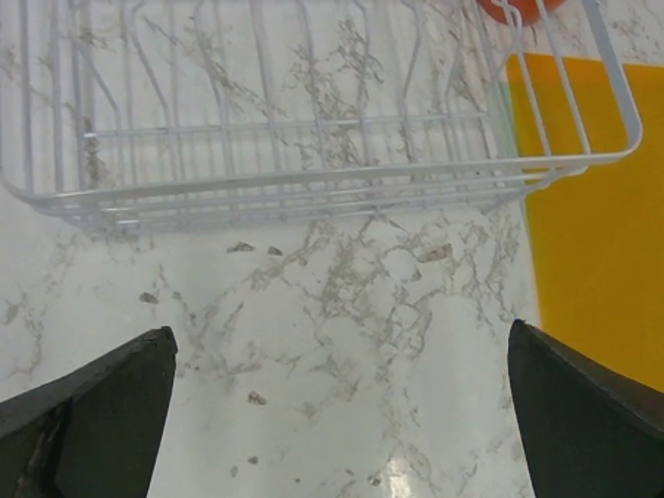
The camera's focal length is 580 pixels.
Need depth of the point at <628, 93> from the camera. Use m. 0.299
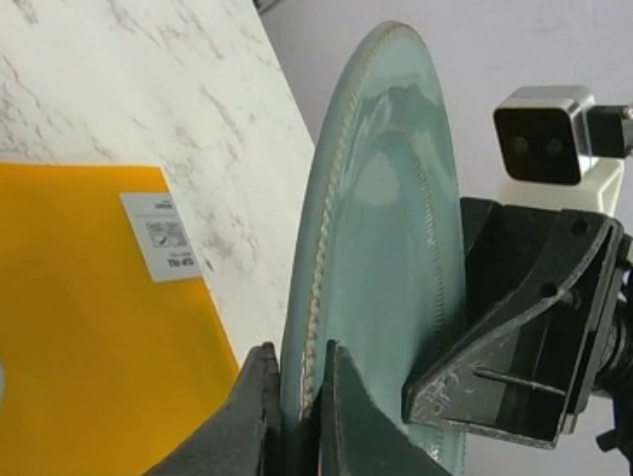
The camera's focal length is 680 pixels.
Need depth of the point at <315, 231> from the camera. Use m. 0.114
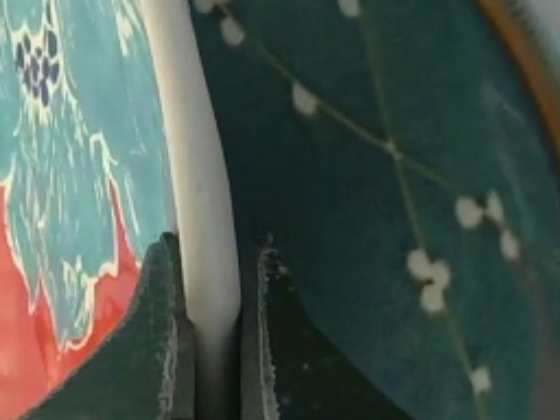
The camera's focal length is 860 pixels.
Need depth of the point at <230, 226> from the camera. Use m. 0.113
